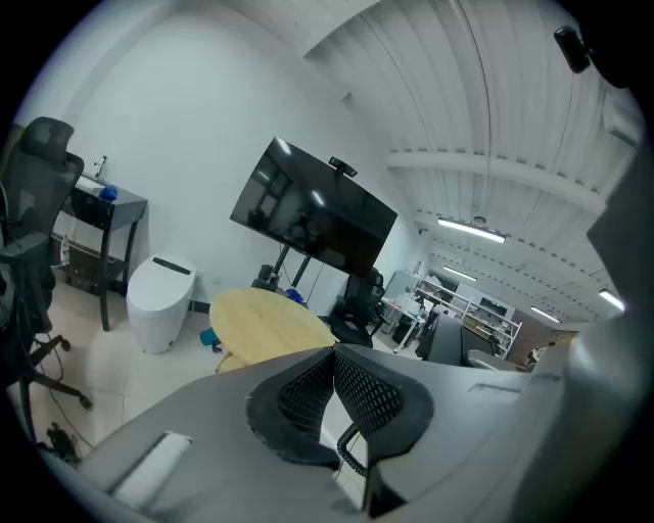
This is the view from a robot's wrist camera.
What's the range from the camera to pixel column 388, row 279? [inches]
120.1 inches, roughly.
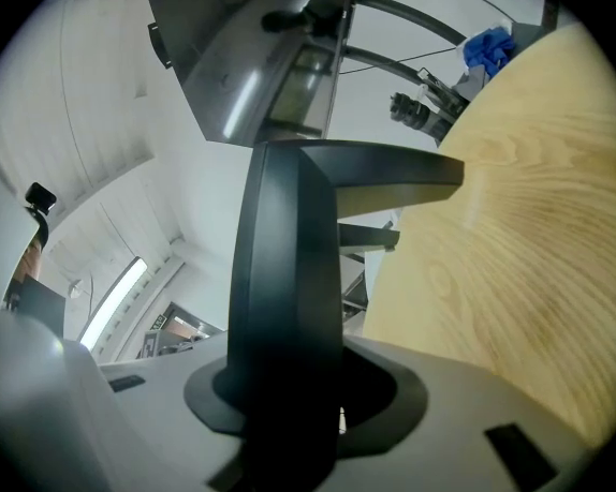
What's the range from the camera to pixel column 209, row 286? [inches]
80.5 inches, roughly.
